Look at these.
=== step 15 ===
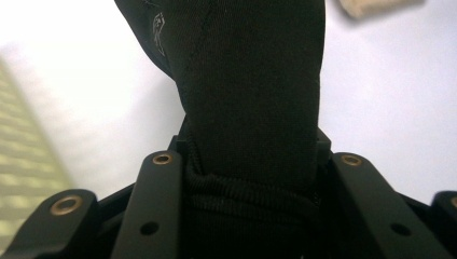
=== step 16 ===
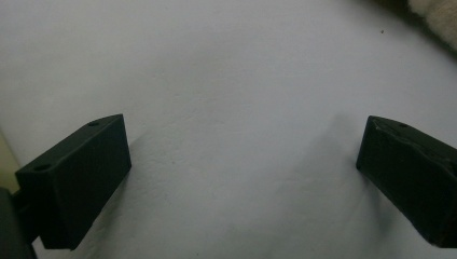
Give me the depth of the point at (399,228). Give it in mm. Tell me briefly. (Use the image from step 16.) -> Depth: 87 mm.
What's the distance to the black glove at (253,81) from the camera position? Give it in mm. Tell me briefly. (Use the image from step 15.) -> It's roughly 71 mm from the lens.
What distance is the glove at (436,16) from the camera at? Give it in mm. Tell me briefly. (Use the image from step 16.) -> Approximately 123 mm.
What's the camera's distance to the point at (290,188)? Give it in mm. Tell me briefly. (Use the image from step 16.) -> Approximately 93 mm.
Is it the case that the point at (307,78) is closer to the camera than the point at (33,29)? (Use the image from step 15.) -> yep
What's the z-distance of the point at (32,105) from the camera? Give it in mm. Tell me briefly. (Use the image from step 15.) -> Estimated at 202 mm.
